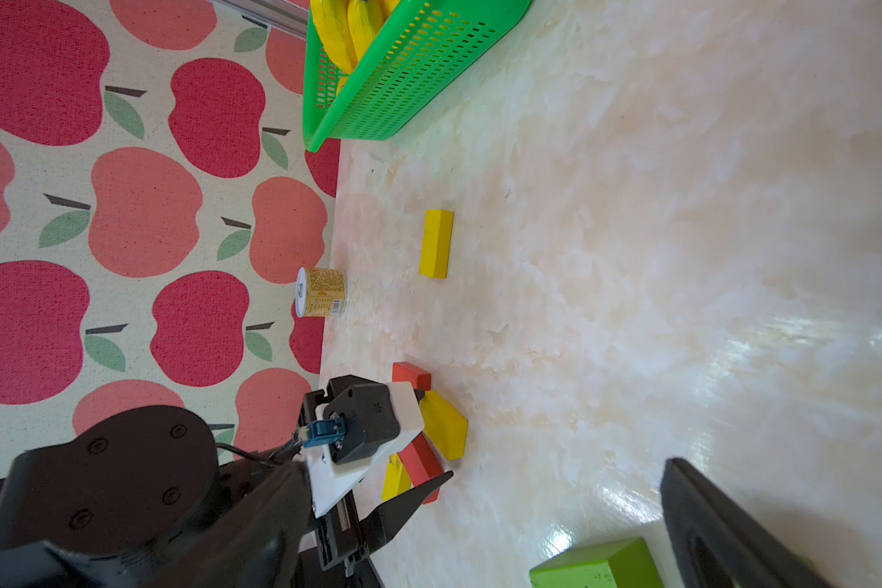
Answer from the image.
Lateral shift needed to align the end effector with the slanted yellow block near [399, 477]? Measure in centimeters.
8.2 cm to the left
Determine if the end effector, advanced 10 cm along its pointing direction, would still be short of the red block near [403, 367]. Yes or no?
Yes
What is the lateral distance, with direction, from the gripper tips to the red block near [403, 367]? Measure in centimeters.
8.1 cm to the left
Given the gripper's current pointing direction, how far ahead of the fingertips is the slanted yellow block near [399, 477]? Measure in centimeters.
18.9 cm
